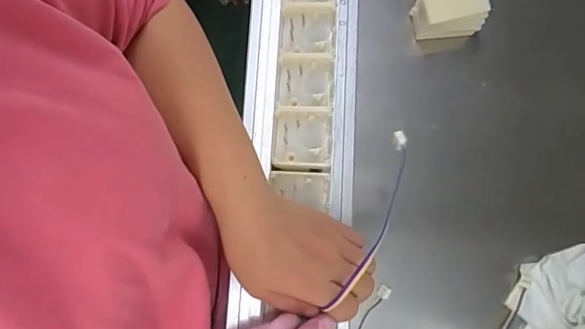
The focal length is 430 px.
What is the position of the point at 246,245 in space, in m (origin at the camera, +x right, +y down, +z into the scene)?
(-0.034, 0.059, 0.312)

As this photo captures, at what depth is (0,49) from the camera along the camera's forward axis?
6.88 inches

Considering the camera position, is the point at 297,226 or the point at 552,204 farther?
the point at 552,204

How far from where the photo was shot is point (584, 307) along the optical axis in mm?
468

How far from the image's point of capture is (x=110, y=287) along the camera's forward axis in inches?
8.57

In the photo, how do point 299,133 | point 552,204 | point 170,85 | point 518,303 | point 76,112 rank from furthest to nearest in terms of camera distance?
point 552,204
point 518,303
point 299,133
point 170,85
point 76,112

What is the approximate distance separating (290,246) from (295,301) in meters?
0.04

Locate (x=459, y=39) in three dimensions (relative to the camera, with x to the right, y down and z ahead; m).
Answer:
(0.213, -0.159, 0.553)

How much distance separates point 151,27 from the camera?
302 mm

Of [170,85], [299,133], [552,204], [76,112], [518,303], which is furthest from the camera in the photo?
[552,204]

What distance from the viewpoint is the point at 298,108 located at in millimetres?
373

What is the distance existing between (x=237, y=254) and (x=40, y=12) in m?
0.20

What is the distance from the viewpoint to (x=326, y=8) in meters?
0.39

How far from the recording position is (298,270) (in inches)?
12.09

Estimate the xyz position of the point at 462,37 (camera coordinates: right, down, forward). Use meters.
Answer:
(0.213, -0.160, 0.546)

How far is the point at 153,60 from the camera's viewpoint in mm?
309

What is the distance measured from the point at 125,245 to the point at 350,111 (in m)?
0.24

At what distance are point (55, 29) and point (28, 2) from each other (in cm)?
1.7

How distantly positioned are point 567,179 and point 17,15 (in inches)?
84.51

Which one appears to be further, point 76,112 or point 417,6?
point 417,6

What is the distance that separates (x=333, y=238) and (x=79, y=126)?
0.20m

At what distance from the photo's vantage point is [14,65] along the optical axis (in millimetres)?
180

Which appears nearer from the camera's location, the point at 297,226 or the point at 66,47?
the point at 66,47
